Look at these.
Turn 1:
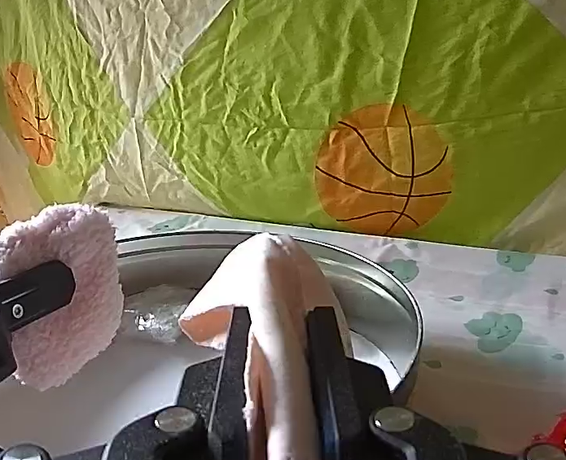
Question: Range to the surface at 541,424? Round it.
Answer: roughly 24 centimeters

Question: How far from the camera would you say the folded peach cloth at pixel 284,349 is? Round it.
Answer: roughly 10 centimeters

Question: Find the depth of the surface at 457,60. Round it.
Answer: roughly 42 centimeters

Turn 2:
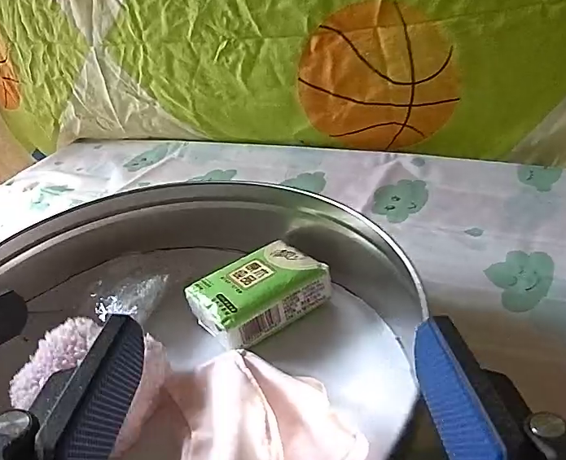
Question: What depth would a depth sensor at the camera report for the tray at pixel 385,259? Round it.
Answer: roughly 24 centimeters

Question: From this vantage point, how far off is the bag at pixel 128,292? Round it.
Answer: roughly 29 centimeters

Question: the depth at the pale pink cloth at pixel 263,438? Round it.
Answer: roughly 19 centimeters

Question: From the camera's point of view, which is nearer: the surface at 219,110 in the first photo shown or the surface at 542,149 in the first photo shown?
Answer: the surface at 542,149 in the first photo shown

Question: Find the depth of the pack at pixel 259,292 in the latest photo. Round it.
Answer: roughly 26 centimeters

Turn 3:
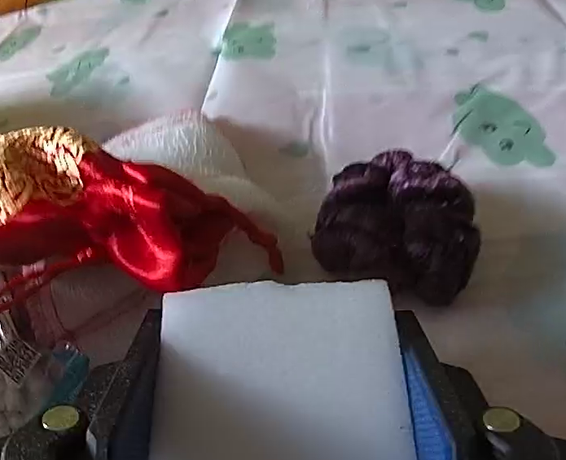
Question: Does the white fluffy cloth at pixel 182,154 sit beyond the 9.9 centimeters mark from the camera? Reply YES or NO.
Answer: YES

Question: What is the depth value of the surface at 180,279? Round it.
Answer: roughly 12 centimeters

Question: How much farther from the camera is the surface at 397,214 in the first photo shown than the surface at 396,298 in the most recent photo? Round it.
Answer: 35 centimeters

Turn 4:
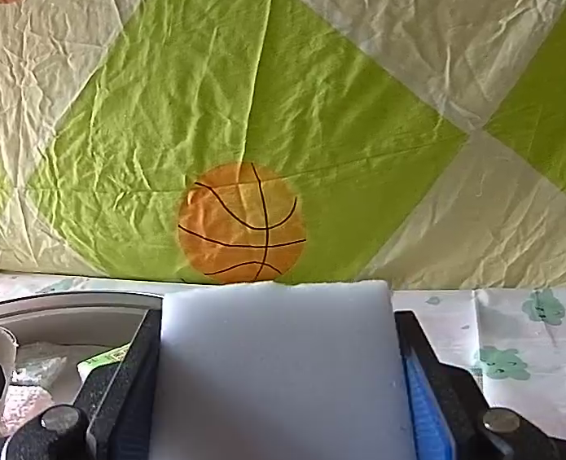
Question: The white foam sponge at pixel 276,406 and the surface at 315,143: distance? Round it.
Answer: roughly 41 centimeters

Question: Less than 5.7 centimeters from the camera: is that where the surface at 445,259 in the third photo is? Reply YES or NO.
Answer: NO

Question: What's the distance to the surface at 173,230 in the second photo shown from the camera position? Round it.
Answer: roughly 33 centimeters

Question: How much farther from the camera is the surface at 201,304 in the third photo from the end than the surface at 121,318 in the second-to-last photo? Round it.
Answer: 13 centimeters

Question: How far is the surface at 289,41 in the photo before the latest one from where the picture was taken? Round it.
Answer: roughly 30 centimeters

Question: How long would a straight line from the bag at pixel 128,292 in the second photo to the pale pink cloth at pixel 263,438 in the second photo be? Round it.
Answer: roughly 14 centimeters

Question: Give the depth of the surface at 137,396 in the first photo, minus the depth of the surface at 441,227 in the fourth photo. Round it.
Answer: -21 centimeters

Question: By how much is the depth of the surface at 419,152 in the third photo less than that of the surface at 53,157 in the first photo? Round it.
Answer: 51 centimeters

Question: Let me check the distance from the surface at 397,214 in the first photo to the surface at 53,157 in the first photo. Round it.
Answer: roughly 53 centimeters

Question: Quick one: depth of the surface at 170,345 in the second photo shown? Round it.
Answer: roughly 28 centimeters

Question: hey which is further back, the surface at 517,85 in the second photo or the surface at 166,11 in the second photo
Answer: the surface at 166,11 in the second photo

